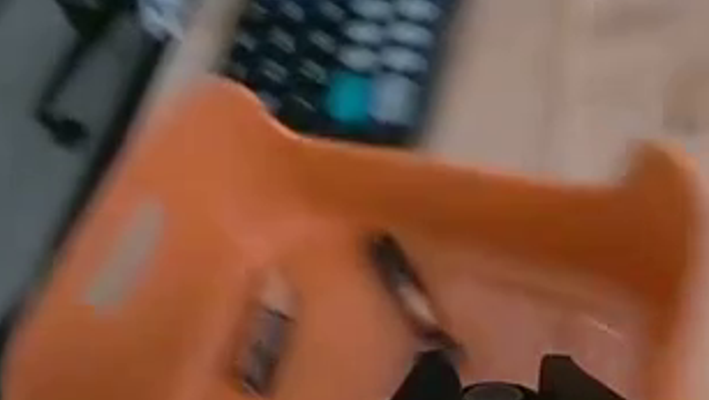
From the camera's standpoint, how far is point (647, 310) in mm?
260

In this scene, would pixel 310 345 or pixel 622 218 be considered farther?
pixel 310 345

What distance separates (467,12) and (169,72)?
0.173 meters

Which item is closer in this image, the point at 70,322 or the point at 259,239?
the point at 70,322

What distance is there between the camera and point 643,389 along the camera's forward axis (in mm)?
249

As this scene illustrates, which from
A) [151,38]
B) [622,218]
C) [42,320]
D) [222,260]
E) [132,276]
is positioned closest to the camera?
[622,218]

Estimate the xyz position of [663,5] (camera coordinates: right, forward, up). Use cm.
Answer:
(14.6, 34.7, 9.2)

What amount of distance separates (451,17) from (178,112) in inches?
5.77

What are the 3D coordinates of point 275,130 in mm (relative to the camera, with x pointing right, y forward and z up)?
(-30, 305, 27)

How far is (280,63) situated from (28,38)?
1738 mm

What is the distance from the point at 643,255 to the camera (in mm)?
248

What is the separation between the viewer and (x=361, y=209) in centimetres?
31.5

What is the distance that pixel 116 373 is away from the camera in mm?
290

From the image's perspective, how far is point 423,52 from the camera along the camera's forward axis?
13.82 inches

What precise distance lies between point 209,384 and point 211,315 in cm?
2.9

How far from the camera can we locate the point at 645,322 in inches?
10.22

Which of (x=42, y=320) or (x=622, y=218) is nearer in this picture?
(x=622, y=218)

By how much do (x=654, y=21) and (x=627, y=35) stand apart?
0.014m

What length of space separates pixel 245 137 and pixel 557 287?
13.7 cm

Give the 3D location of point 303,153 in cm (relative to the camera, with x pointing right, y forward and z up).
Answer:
(-1.9, 30.5, 1.8)

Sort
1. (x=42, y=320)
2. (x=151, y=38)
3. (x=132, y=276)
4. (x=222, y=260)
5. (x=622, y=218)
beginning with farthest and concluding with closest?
(x=151, y=38)
(x=222, y=260)
(x=132, y=276)
(x=42, y=320)
(x=622, y=218)

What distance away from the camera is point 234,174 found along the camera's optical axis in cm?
31.9

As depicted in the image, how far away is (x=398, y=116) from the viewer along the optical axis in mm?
338
